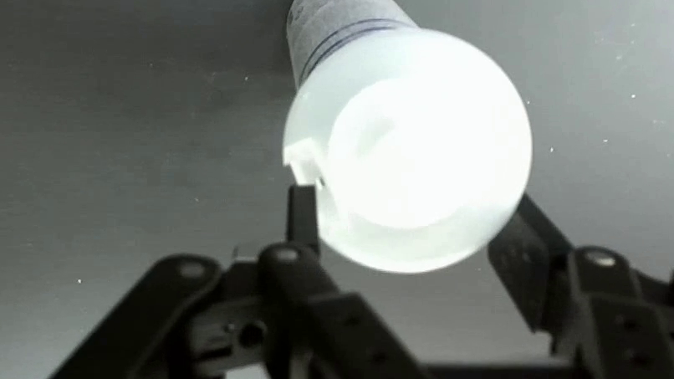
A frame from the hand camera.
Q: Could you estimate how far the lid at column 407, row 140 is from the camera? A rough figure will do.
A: About 16 cm.
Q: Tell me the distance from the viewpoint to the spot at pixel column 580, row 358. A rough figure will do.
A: Estimated at 10 cm.
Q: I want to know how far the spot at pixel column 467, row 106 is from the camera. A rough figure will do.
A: Its depth is about 15 cm.
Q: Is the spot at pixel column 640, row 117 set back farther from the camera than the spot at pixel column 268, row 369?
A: yes
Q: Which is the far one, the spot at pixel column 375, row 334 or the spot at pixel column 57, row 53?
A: It would be the spot at pixel column 57, row 53.
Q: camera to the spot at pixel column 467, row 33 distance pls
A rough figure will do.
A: It's roughly 36 cm from the lens.
